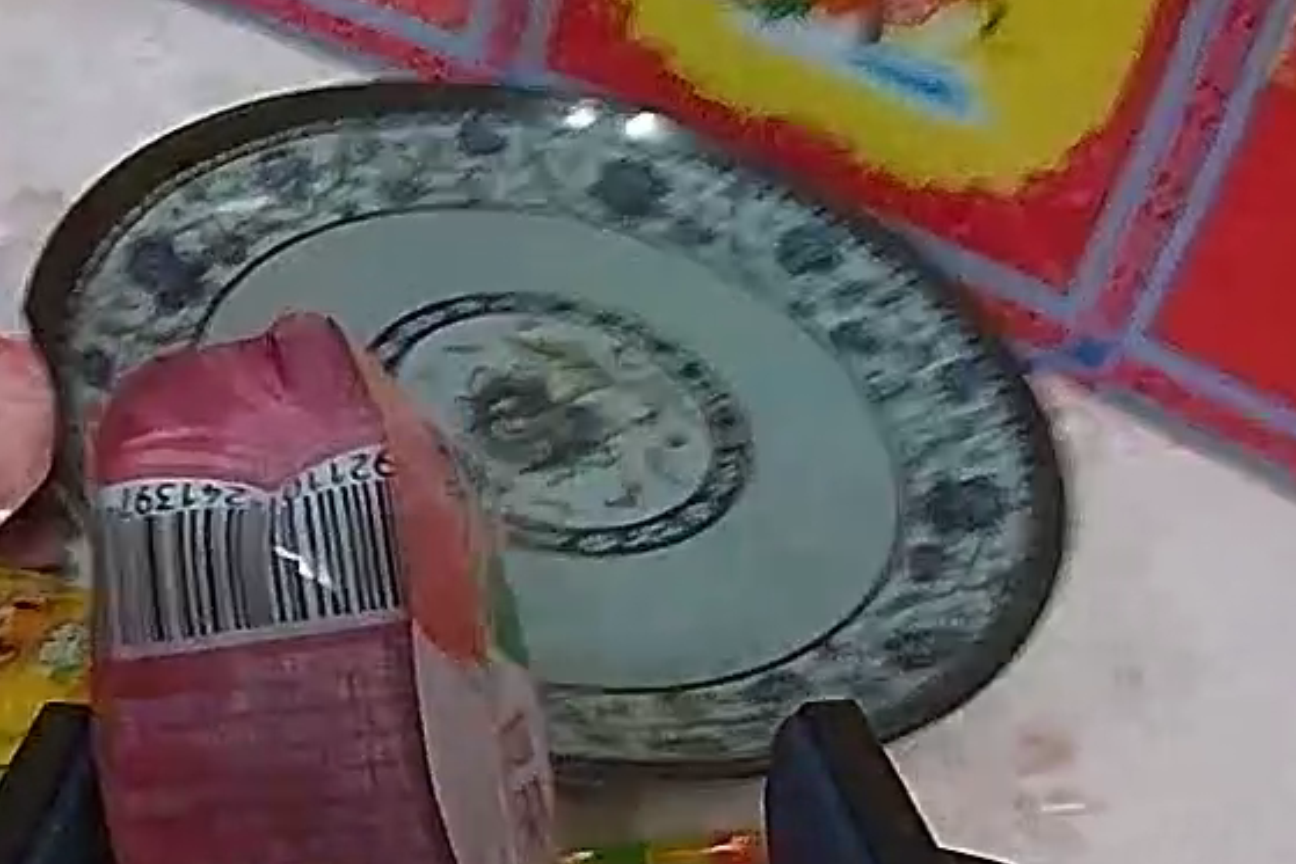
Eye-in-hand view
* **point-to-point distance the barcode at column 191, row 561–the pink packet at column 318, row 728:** 1.6 cm
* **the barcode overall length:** 2.2 cm
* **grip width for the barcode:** 1.1 cm
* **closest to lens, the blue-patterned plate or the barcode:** The barcode
